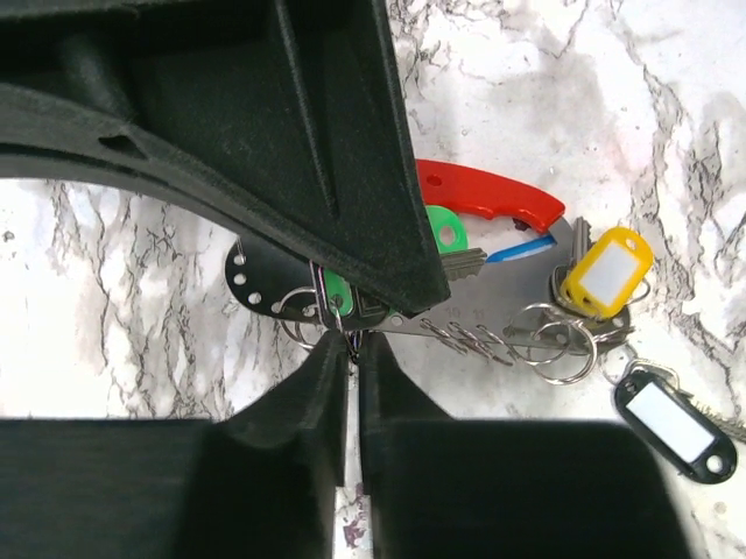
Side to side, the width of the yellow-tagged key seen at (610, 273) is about 0.021 m.
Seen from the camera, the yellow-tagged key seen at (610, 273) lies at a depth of 0.170 m.
